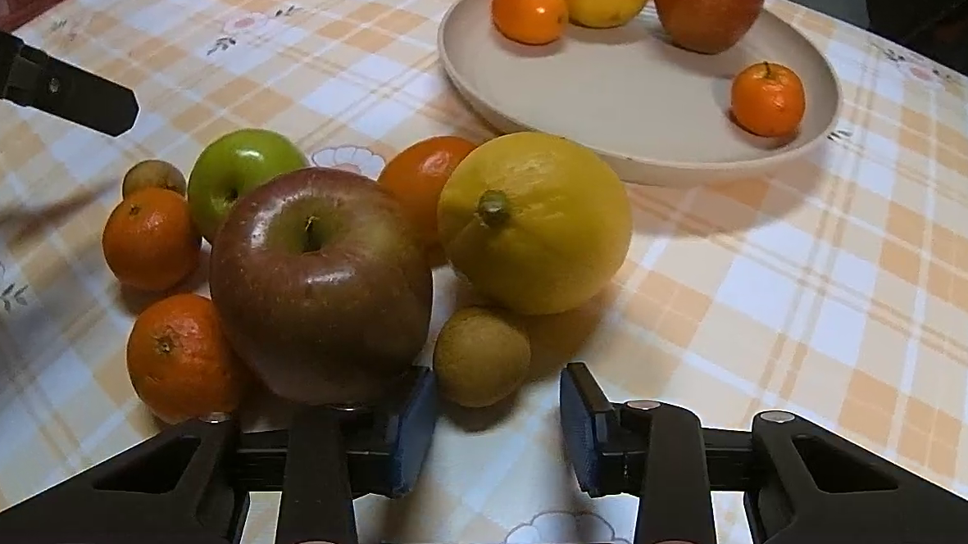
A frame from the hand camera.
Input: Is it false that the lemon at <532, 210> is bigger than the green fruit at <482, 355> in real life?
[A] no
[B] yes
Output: [A]
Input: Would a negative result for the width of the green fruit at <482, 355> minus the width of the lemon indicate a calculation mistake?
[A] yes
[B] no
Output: [B]
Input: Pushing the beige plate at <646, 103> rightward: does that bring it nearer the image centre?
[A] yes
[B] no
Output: [B]
